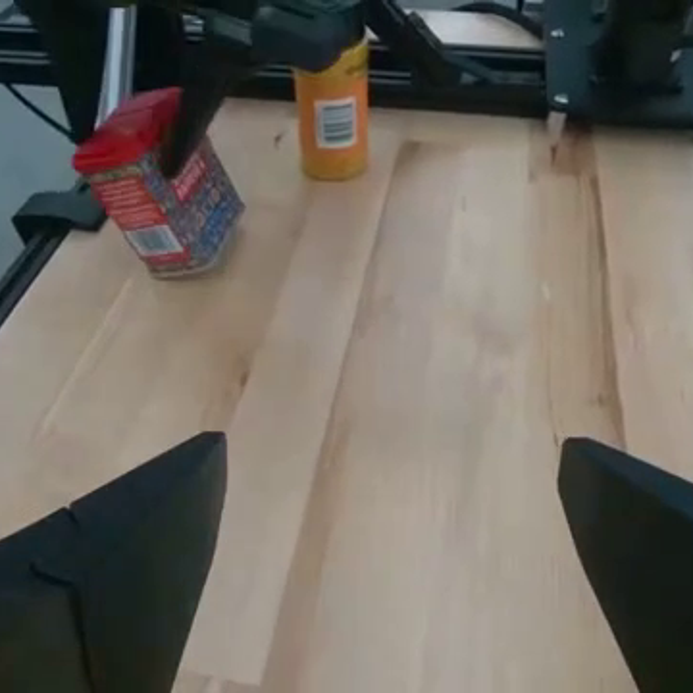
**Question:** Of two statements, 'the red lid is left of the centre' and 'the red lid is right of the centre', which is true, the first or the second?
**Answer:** the first

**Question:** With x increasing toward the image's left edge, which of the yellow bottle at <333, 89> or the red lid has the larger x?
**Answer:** the red lid

